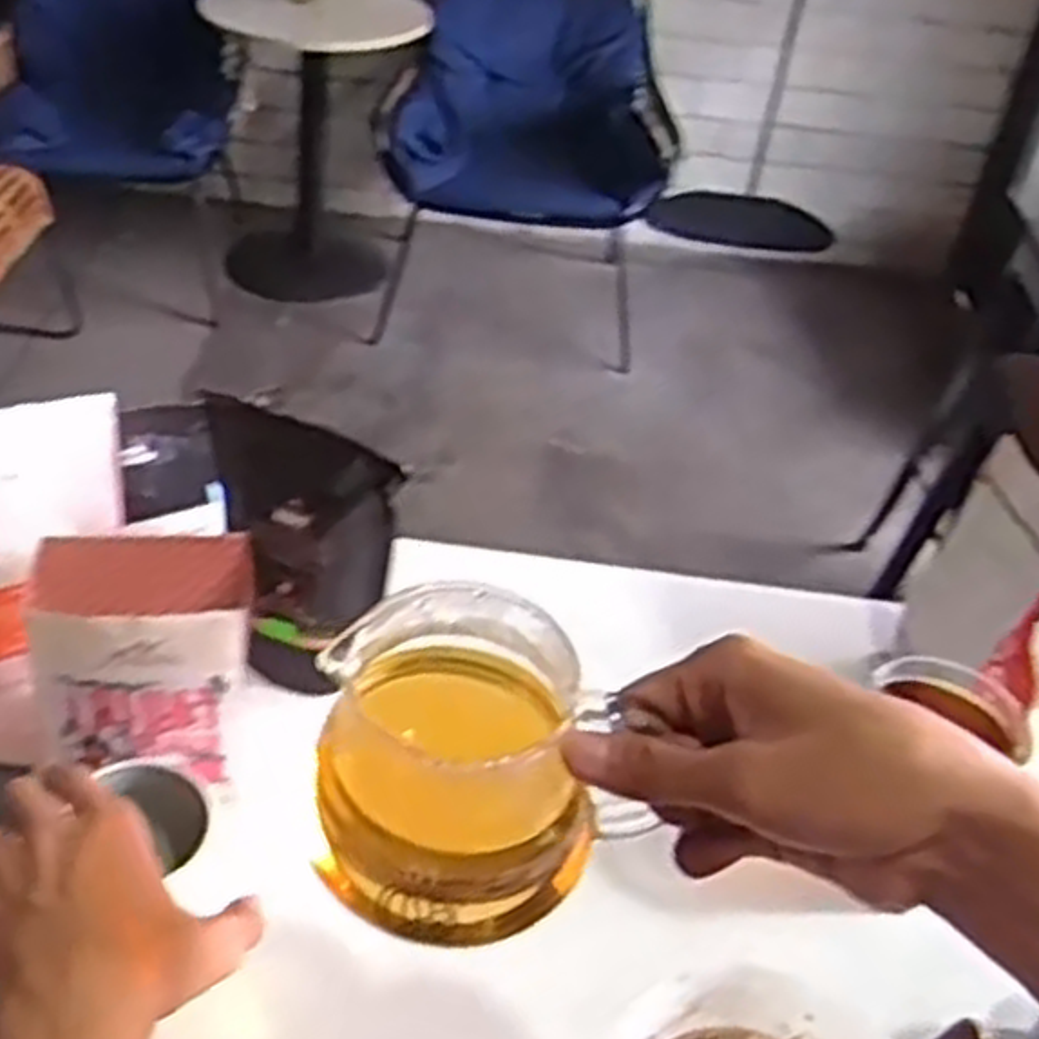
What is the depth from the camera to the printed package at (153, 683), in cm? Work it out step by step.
Edges: (216, 535), (216, 803)
Actual size across the view ≈ 15.0 cm
Apparent size = 803 − 535 = 268 px
Focal length ≈ 1240 px
Depth = focal length × actual size / apparent size = 1240 × 15.0 / 268 = 69.4 cm
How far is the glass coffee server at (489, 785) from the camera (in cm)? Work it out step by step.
Edges: (468, 581), (468, 947)
Actual size across the view ≈ 12.6 cm
Apparent size = 947 − 581 = 366 px
Depth = focal length × actual size / apparent size = 1240 × 12.6 / 366 = 42.7 cm
